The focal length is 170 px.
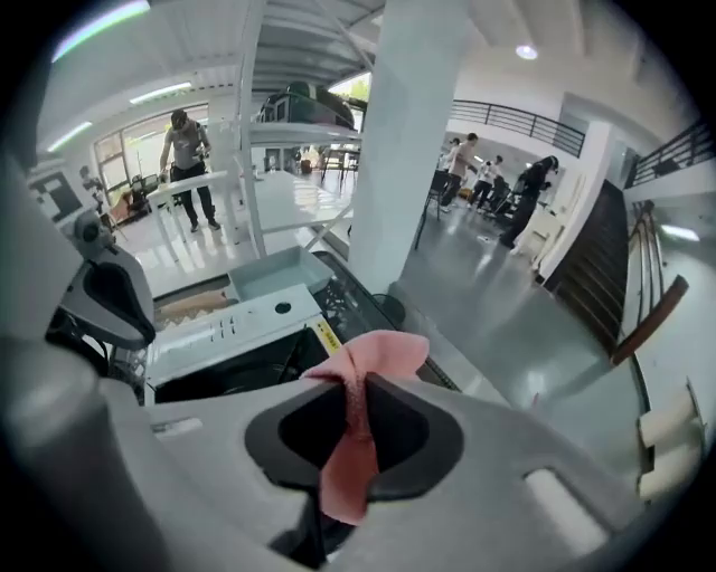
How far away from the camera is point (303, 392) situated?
0.241 feet

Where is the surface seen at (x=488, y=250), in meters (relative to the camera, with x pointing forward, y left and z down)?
(1.867, -1.675, -0.474)

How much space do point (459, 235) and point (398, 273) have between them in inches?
66.29

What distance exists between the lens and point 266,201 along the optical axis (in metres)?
0.928

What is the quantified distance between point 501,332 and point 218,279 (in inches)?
61.01

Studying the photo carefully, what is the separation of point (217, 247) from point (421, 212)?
2095 millimetres

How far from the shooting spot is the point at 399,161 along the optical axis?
51.3 cm

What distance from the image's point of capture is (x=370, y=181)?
2.018 ft

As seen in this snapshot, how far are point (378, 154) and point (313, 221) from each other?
41.9cm

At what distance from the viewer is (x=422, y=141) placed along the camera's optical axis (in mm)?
484

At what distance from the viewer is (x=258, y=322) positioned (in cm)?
19.9

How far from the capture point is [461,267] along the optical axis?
1.471 m

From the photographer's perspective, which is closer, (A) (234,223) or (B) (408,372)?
(B) (408,372)

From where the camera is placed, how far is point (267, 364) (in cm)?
16.4

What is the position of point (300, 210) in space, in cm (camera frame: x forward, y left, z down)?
(85.9, 33.5, -42.6)

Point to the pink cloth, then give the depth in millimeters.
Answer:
(371, 355), 114 millimeters

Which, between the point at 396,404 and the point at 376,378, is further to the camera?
the point at 376,378

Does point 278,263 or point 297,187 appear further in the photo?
point 297,187
